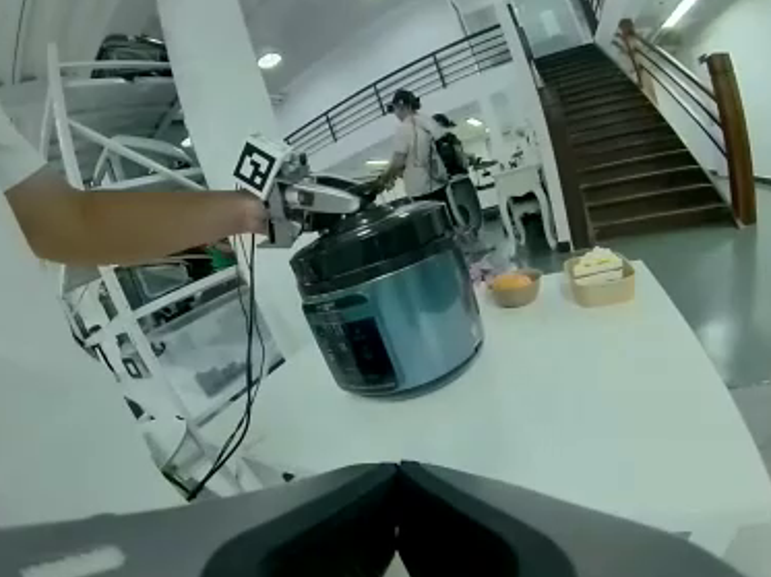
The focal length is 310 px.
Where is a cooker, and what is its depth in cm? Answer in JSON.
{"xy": [387, 317], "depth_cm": 36.4}
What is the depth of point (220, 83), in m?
0.883
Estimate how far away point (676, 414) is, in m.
0.247
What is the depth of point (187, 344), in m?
1.020
